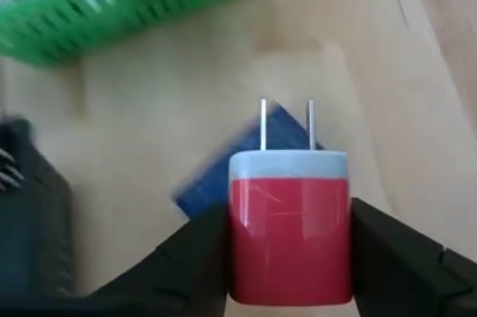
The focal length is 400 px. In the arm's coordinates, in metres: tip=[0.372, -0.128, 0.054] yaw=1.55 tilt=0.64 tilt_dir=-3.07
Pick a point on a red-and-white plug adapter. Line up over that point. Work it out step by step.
Red-and-white plug adapter: pixel (289, 221)
Where the gripper would land: (289, 214)
Gap right in the picture: about -0.001 m
Gap up in the picture: about -0.005 m
Picture right, in the arm's axes = (cos(yaw), sin(yaw)) = (cos(1.55), sin(1.55)) = (0.021, 1.000)
Picture up, in the arm's axes = (-sin(yaw), cos(yaw)) = (-1.000, 0.021)
Move = gap right * picture right + gap up * picture up = -0.001 * (0.021, 1.000) + (-0.005) * (-1.000, 0.021) = (0.005, -0.001) m
Target = tip + move = (0.372, -0.128) + (0.005, -0.001) = (0.377, -0.129) m
Distance to move = sqrt(0.005^2 + (-0.001)^2) = 0.005 m
Already lined up (within 0.02 m)? 0.005 < 0.02, so yes
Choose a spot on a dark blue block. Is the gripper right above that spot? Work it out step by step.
Dark blue block: pixel (278, 132)
Where the gripper would land: (289, 214)
Gap right in the picture: about -0.004 m
Gap up in the picture: about 0.040 m
Picture right, in the arm's axes = (cos(yaw), sin(yaw)) = (cos(1.55), sin(1.55)) = (0.021, 1.000)
Picture up, in the arm's axes = (-sin(yaw), cos(yaw)) = (-1.000, 0.021)
Move = gap right * picture right + gap up * picture up = -0.004 * (0.021, 1.000) + 0.040 * (-1.000, 0.021) = (-0.040, -0.003) m
Target = tip + move = (0.372, -0.128) + (-0.040, -0.003) = (0.332, -0.131) m
Distance to move = sqrt((-0.040)^2 + (-0.003)^2) = 0.040 m
Lined up (within 0.02 m)? 0.040 >= 0.02, so no
